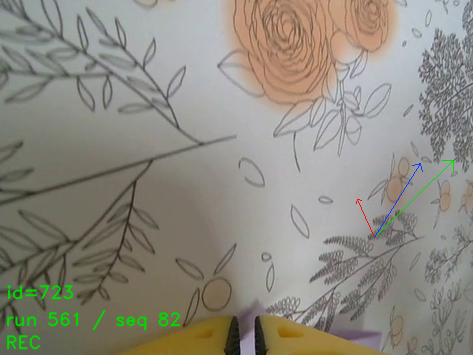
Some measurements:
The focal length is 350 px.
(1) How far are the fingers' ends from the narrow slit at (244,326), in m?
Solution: 0.006 m
